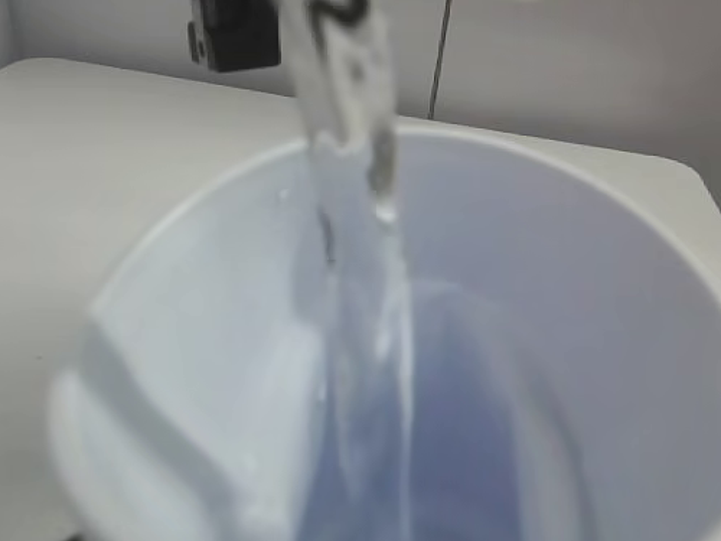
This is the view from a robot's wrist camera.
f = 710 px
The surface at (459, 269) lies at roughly 11.9 centimeters from the camera.
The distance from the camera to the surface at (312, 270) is 11.7 centimeters.
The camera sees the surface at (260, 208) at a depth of 10.8 centimeters.
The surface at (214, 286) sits 10.2 centimeters from the camera.
